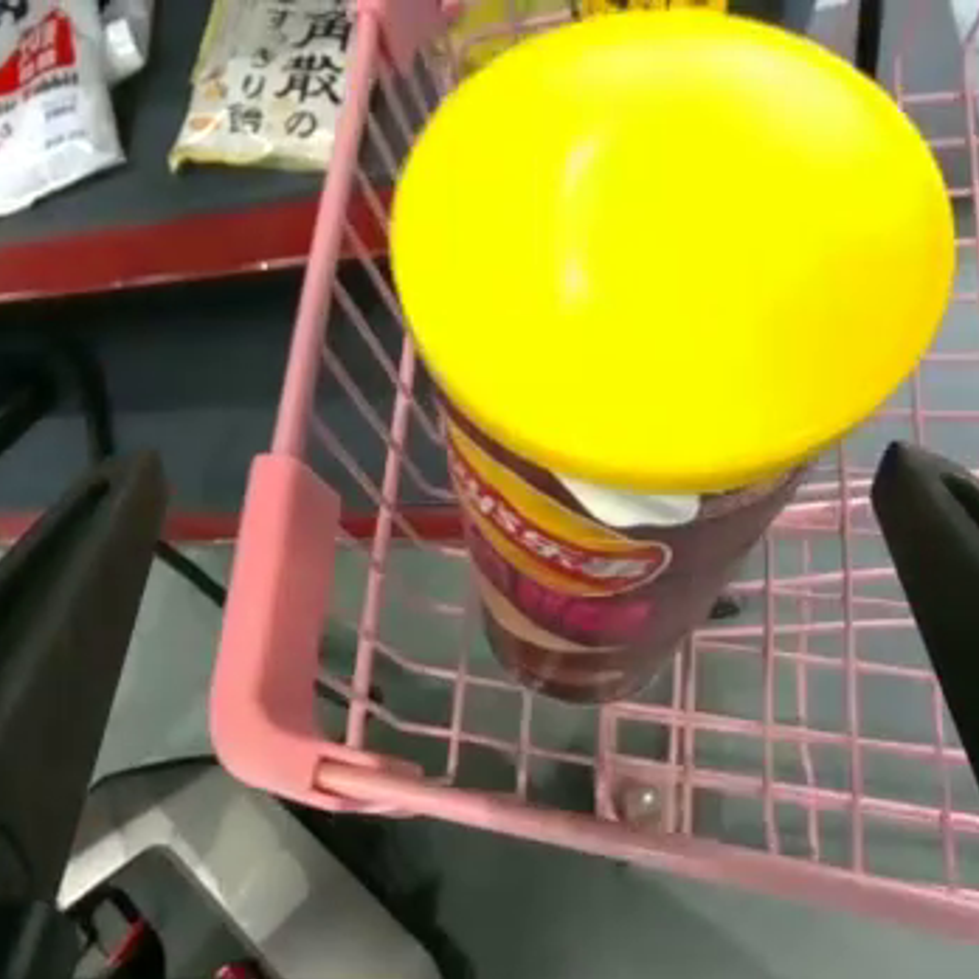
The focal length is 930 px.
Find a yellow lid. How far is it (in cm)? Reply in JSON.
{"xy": [676, 215], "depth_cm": 10.2}
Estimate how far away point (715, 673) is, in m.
0.898
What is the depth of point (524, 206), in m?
0.107
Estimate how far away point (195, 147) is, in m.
0.562
